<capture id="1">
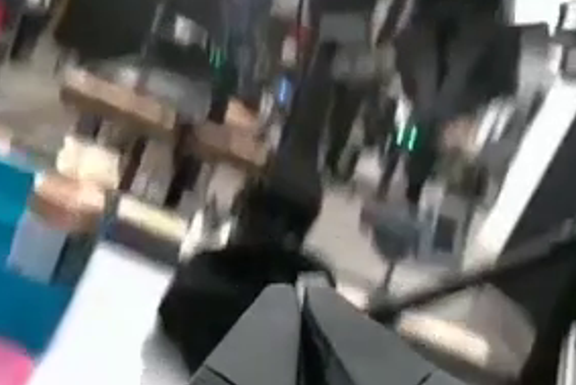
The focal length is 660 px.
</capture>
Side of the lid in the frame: left.
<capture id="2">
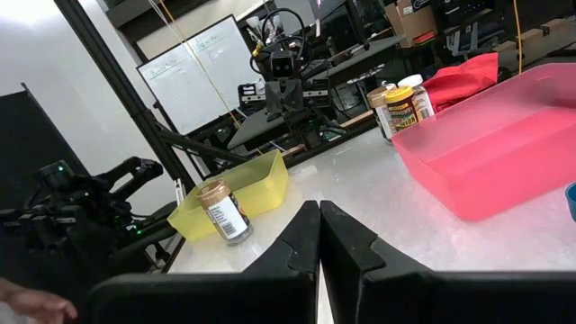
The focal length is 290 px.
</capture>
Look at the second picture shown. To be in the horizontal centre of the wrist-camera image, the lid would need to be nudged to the left.
